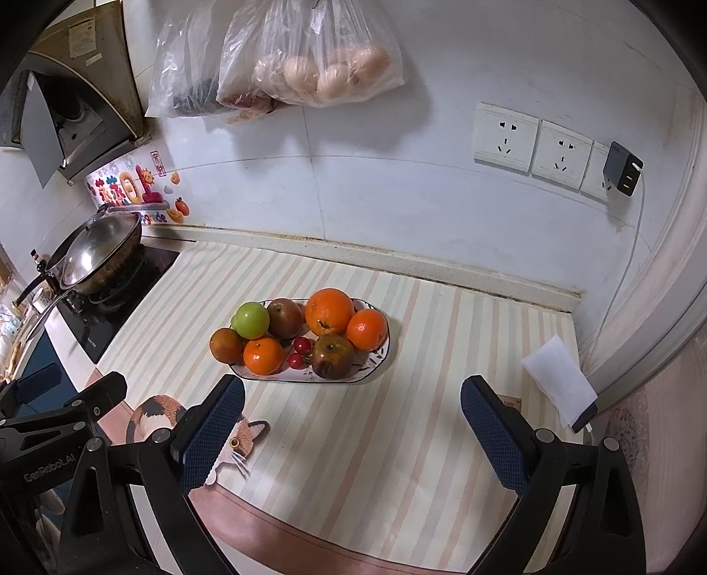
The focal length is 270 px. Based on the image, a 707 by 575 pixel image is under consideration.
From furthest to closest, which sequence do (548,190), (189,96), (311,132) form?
1. (311,132)
2. (548,190)
3. (189,96)

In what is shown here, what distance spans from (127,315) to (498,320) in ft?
2.783

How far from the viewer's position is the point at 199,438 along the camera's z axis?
0.236 feet

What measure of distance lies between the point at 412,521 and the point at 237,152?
67.7 cm

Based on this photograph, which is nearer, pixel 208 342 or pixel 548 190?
pixel 548 190

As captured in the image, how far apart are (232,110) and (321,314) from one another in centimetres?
34.3

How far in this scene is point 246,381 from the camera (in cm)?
41.0

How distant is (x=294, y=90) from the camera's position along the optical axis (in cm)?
26.3

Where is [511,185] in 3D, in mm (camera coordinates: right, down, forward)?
(240, -172, 335)

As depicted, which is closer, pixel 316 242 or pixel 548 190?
pixel 548 190

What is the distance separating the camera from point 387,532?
250 millimetres

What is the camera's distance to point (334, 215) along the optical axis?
19.89 inches

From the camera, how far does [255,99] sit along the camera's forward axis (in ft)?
0.896

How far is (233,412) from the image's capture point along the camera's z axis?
0.324 feet

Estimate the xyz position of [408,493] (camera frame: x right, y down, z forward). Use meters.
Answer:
(0.073, 0.250, 0.284)

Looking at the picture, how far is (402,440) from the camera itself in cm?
33.5

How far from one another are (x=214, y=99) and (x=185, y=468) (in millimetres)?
413

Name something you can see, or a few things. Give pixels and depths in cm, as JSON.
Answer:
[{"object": "white folded paper", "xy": [559, 381], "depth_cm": 34.0}, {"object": "bruised brownish apple", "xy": [332, 356], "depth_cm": 35.5}, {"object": "smaller mandarin", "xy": [367, 330], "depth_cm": 38.5}, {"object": "green apple", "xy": [250, 320], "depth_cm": 37.2}, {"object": "black stove", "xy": [146, 274], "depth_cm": 62.4}, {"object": "oval plate", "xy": [370, 367], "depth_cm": 39.2}]
